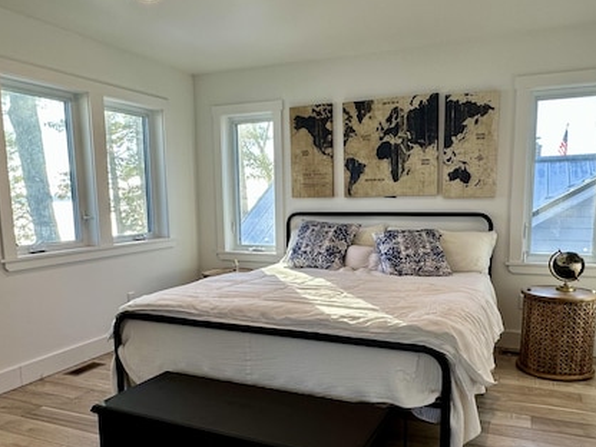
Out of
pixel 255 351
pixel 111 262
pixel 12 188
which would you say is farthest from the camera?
pixel 111 262

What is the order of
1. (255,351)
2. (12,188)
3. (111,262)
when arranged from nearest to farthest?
(255,351) → (12,188) → (111,262)

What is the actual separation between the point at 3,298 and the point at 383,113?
3090 mm

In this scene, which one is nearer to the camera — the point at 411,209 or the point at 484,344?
the point at 484,344

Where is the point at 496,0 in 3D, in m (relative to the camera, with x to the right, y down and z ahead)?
(1.22, -1.35, 3.09)

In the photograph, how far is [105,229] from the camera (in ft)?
12.8

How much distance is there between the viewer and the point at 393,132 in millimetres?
4057

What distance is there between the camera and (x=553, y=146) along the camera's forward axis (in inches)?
146

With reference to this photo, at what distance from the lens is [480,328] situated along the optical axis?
2.33 metres

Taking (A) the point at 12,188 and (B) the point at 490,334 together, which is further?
(A) the point at 12,188

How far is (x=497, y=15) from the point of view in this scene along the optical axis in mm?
3325

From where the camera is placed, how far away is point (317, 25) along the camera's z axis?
3.50 metres

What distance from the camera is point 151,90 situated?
4368 mm

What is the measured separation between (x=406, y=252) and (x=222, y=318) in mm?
1658

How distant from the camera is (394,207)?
4.11 m

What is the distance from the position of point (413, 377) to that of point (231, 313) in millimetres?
891

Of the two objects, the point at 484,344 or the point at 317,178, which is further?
the point at 317,178

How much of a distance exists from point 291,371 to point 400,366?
506 millimetres

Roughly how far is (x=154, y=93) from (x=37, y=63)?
1.11 metres

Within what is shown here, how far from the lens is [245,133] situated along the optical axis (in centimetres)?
482

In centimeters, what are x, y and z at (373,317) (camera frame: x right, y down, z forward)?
(33, 41, 210)

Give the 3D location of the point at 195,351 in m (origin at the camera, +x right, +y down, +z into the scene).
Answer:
(-0.51, 0.64, 2.38)

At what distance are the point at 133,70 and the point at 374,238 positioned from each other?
2.42 metres
